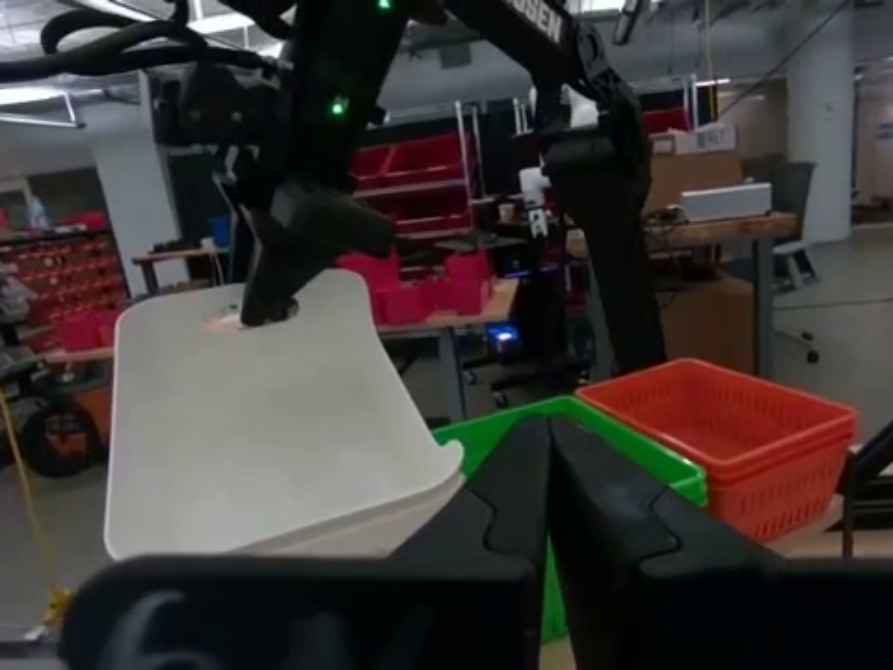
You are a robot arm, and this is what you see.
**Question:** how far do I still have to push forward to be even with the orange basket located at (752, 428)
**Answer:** 28.3 centimetres

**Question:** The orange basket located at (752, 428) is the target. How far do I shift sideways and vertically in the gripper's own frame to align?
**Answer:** 16.8 centimetres to the right, 14.9 centimetres down

